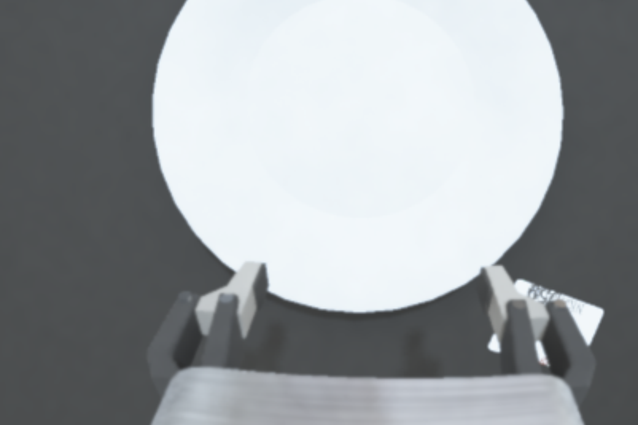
In the left-right direction, how far is the plate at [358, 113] from the fingers? Roughly is fine.
left 1 centimeter

does the tool need to go right to center on the point at [478, 225]
yes

Exercise: find the lateral displacement from the fingertips to the point at [140, 245]. Roughly is fine.
left 16 centimeters

